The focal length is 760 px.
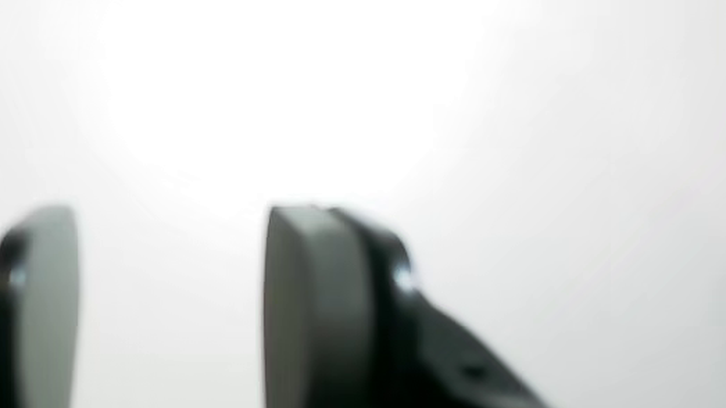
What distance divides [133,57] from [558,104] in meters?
0.137

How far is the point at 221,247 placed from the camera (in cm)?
22.6

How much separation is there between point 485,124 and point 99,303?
0.441 feet

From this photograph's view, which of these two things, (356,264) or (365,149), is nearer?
(356,264)

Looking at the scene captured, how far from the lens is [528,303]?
24.4cm

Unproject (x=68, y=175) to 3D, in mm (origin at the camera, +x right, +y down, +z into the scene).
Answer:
(-90, -10, 222)

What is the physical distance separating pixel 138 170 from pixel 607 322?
150 mm

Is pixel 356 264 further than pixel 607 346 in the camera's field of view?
No

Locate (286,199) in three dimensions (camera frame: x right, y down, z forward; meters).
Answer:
(-0.024, -0.001, 0.236)

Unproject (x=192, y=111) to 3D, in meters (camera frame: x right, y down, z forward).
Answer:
(-0.054, -0.029, 0.238)

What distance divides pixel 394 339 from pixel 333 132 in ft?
0.530

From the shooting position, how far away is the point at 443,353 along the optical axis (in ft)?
0.294

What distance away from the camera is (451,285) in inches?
9.43

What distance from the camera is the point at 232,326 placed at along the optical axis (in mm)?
219

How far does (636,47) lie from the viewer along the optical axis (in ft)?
0.928

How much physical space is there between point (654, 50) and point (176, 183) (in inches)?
6.45

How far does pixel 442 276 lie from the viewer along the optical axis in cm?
24.0

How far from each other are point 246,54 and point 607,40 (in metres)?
0.119

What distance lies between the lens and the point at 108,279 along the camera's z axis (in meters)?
0.214

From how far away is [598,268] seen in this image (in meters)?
0.253
